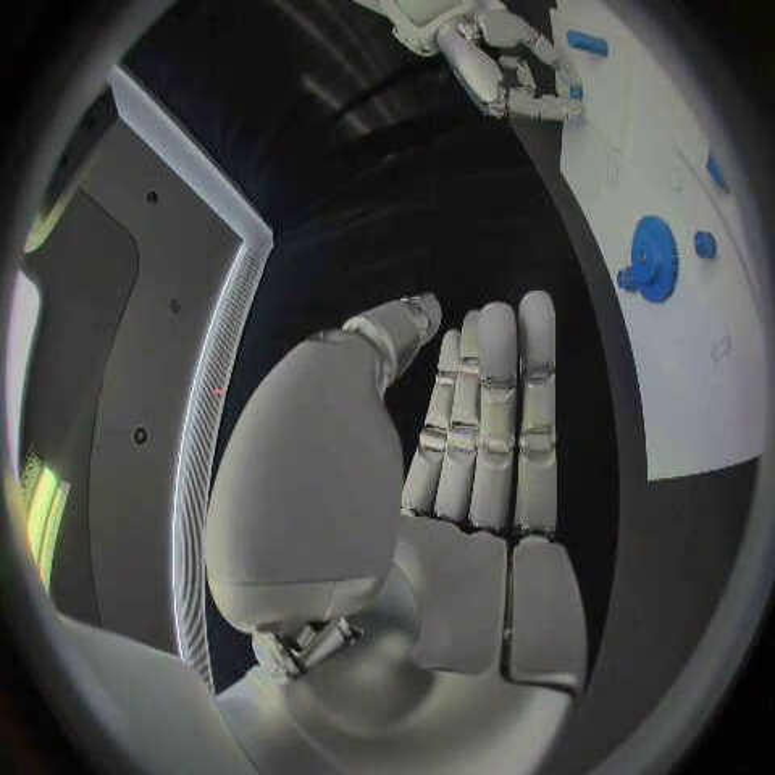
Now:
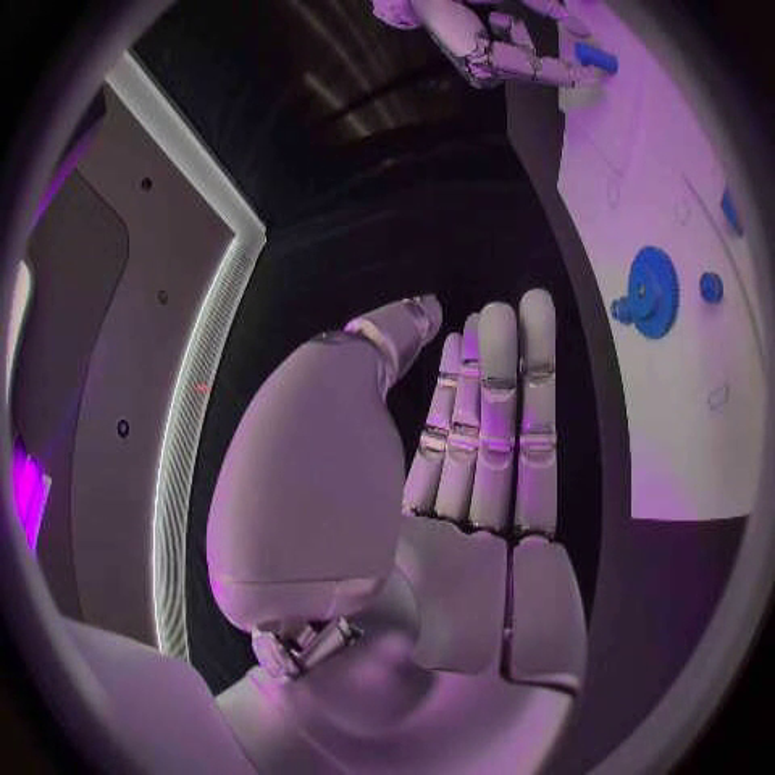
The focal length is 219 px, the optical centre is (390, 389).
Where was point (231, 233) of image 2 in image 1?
[239, 239]
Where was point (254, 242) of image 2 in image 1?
[262, 247]
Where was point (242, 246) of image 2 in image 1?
[251, 251]
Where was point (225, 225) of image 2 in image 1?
[232, 231]
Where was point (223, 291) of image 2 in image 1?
[234, 296]
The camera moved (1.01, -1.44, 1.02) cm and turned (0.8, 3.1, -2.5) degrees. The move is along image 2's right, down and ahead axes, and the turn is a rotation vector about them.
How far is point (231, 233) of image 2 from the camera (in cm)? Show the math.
Same point in image 1: (239, 239)
Lens distortion: too large to triangulate
Depth: about 126.0 cm
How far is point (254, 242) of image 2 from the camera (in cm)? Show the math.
Same point in image 1: (262, 247)
Lens distortion: too large to triangulate
Depth: about 140.3 cm
